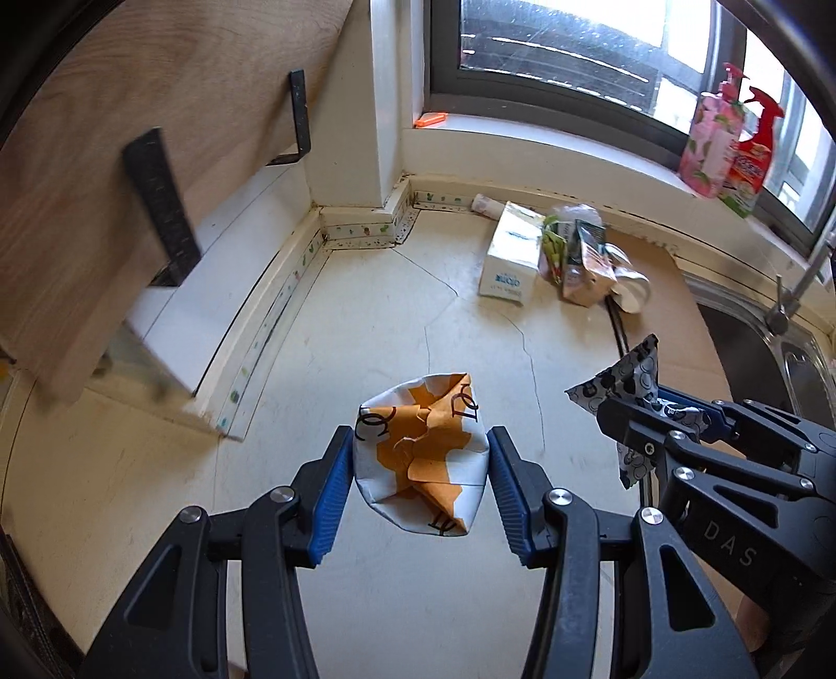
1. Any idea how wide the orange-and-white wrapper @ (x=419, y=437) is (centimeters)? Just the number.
4.5
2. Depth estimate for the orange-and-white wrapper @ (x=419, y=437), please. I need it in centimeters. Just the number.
9.8
